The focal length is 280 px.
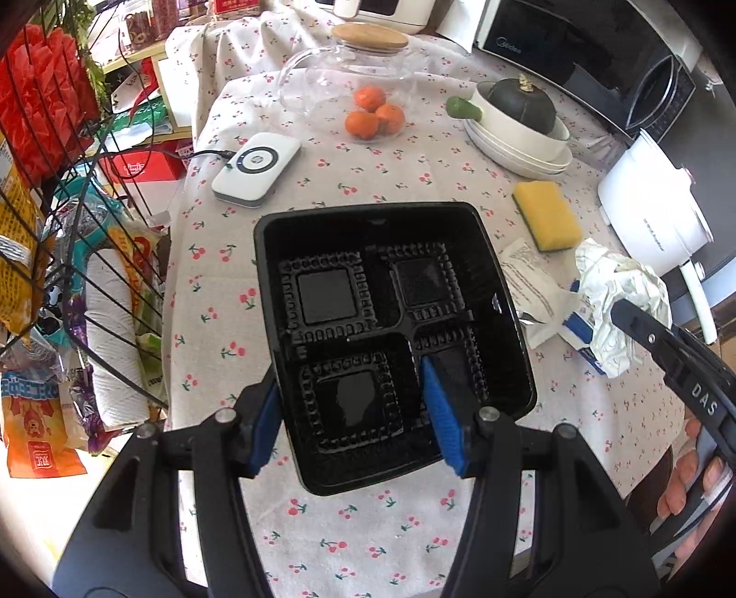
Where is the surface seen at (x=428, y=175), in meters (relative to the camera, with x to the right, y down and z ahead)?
(0.078, -0.124, 0.284)

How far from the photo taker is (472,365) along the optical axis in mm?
135

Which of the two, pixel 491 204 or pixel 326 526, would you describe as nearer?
pixel 326 526

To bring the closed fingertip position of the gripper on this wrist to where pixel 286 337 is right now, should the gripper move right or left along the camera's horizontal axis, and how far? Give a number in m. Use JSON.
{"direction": "left", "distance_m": 0.029}

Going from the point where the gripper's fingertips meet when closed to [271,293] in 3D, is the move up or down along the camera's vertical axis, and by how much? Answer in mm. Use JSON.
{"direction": "up", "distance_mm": 33}

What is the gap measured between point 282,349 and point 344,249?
0.058 meters

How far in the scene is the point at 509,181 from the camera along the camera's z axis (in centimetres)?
31.1

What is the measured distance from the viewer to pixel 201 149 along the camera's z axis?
10.43 inches

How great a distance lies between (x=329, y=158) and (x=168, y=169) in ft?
1.991

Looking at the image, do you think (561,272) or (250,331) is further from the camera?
(561,272)

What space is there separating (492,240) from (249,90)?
1.252ft

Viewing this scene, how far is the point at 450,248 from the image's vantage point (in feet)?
0.495

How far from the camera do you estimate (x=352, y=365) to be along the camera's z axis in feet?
0.404

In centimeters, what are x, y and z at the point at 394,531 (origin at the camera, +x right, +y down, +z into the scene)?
(2.8, 17.3, 14.5)

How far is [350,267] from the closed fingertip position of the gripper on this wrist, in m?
0.046

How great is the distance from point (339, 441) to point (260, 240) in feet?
0.303

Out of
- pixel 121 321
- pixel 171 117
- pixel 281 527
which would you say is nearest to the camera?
pixel 281 527

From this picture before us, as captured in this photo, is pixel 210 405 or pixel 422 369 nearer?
pixel 422 369

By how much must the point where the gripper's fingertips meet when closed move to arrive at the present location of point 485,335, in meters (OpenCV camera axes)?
(0.067, -0.011, 0.003)

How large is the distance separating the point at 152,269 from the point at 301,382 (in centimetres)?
26.3

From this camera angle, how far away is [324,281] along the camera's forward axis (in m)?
0.131

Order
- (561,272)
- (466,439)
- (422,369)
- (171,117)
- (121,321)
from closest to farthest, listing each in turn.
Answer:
(466,439) < (422,369) < (121,321) < (561,272) < (171,117)

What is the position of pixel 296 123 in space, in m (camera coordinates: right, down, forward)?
(-0.071, -0.199, 0.292)

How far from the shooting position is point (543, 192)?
0.267 metres

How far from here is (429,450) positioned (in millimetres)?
103

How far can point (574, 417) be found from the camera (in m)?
0.196
